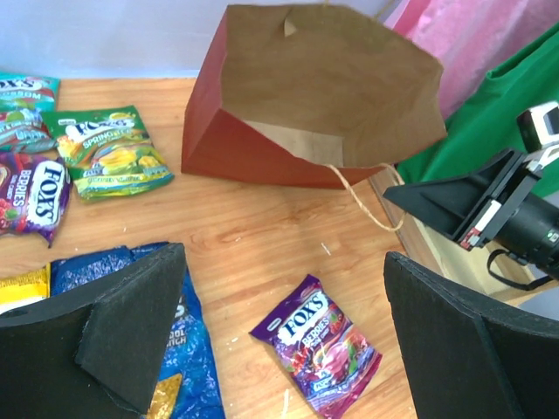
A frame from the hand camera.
Express the location of the yellow wrapper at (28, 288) relative to the camera as a 3D vector in millimeters, with the axes being x right, y down, z forward.
(-295, 87, 388)
